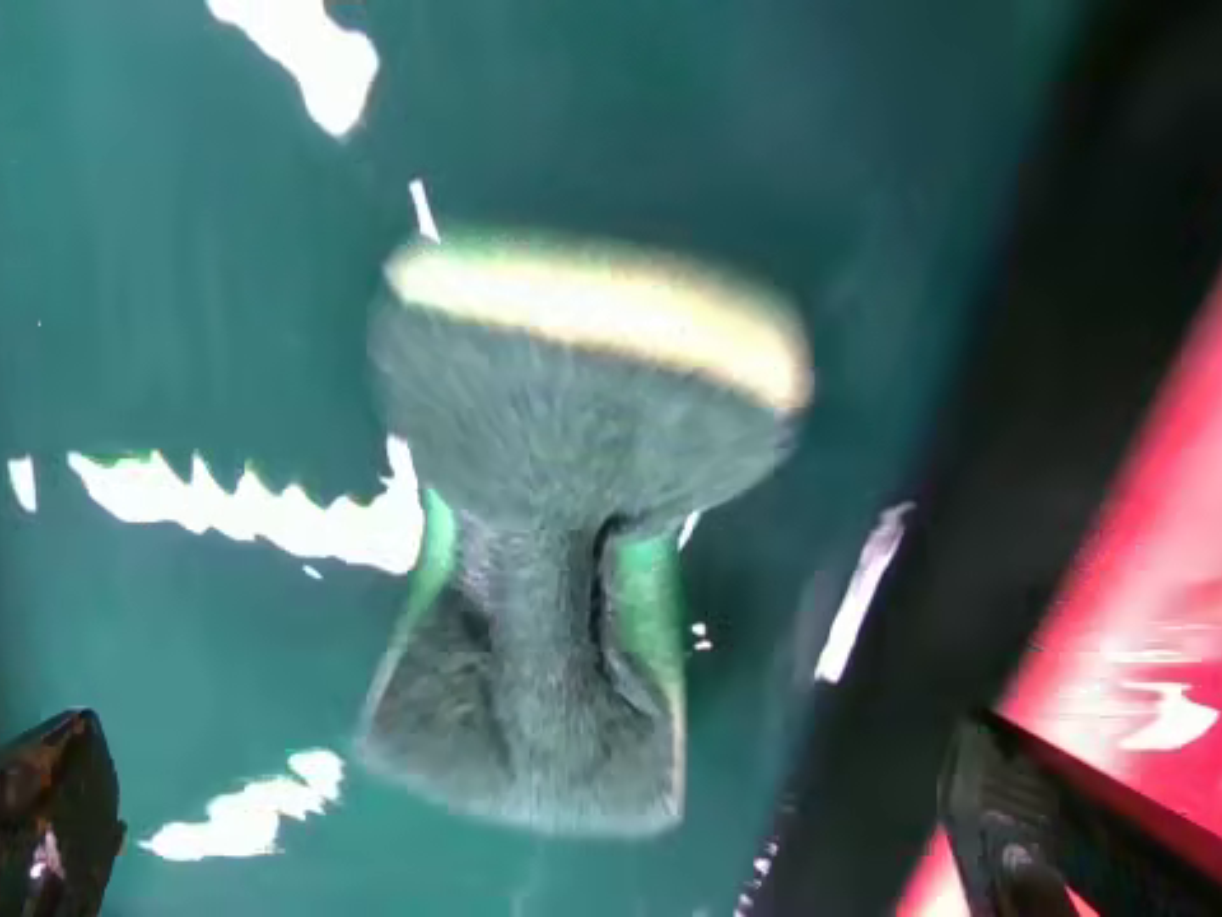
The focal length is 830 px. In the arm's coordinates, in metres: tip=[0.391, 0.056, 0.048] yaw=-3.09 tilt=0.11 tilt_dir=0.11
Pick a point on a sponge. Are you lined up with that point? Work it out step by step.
Sponge: at (581, 485)
Going straight down, the gripper lands at: (542, 628)
Offset right in the picture ≈ 0.004 m
Offset up in the picture ≈ 0.025 m
Picture right, in the arm's axes = (cos(yaw), sin(yaw)) = (cos(-3.09), sin(-3.09)) = (-0.999, -0.052)
Picture up, in the arm's axes = (-sin(yaw), cos(yaw)) = (0.052, -0.999)
Move = offset right · picture right + offset up · picture up = 0.004 · (-0.999, -0.052) + 0.025 · (0.052, -0.999) = (-0.003, -0.025) m
New position = tip + move = (0.391, 0.056) + (-0.003, -0.025) = (0.388, 0.031) m
Distance to move = √((-0.003)² + (-0.025)²) = 0.025 m
Lined up (within 0.02 m)? 0.025 ≥ 0.02, so no
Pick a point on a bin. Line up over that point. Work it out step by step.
Bin: at (100, 281)
Going straight down, the gripper lands at: (542, 628)
Offset right in the picture ≈ -0.073 m
Offset up in the picture ≈ 0.040 m
Picture right, in the arm's axes = (cos(yaw), sin(yaw)) = (cos(-3.09), sin(-3.09)) = (-0.999, -0.052)
Picture up, in the arm's axes = (-sin(yaw), cos(yaw)) = (0.052, -0.999)
Move = offset right · picture right + offset up · picture up = -0.073 · (-0.999, -0.052) + 0.040 · (0.052, -0.999) = (0.075, -0.036) m
New position = tip + move = (0.391, 0.056) + (0.075, -0.036) = (0.466, 0.020) m
Distance to move = √(0.075² + (-0.036)²) = 0.083 m
Lined up before the move (within 0.02 m)? 0.083 ≥ 0.02, so no
